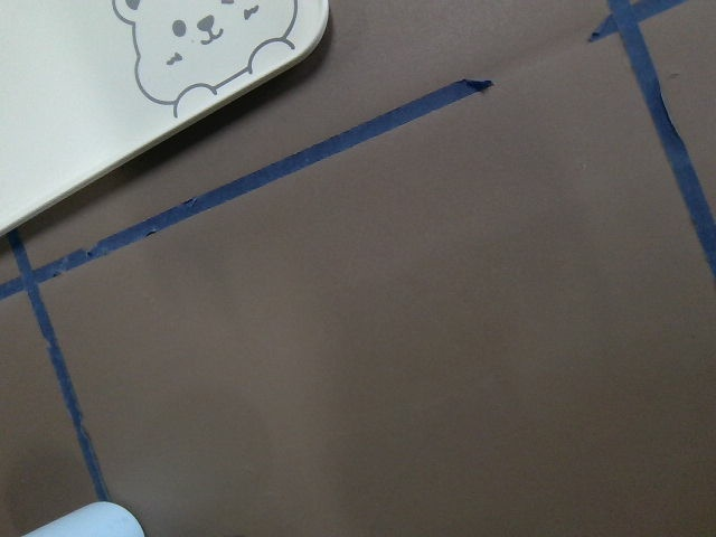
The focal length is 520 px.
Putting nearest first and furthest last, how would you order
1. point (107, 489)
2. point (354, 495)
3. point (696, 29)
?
1. point (696, 29)
2. point (354, 495)
3. point (107, 489)

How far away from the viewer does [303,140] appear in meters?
0.31

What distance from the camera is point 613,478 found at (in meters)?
0.28

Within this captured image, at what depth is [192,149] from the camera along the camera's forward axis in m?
0.32

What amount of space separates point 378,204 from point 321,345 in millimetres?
91

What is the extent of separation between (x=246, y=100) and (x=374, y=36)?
0.08 meters

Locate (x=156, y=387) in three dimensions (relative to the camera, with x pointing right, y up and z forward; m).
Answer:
(-0.131, -0.078, 0.333)

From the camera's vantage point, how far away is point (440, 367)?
29.7 cm

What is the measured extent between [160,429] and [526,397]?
8.99 inches

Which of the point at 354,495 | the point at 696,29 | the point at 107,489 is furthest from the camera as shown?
the point at 107,489

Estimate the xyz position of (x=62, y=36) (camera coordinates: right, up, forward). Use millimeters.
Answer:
(-194, 150, 336)

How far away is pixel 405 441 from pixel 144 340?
0.580 feet

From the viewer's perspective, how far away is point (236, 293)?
320 mm

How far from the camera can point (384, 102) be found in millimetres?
296

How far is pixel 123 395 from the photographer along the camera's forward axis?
1.110 ft

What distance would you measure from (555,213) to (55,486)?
1.208ft

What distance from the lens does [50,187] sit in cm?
34.0

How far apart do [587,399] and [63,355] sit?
0.33 meters

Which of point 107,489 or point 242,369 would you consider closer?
point 242,369

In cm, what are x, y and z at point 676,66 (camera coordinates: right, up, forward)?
(16.4, 10.3, 26.6)

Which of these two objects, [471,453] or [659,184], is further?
[471,453]

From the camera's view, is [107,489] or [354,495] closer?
[354,495]

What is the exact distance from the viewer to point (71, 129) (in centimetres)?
33.6
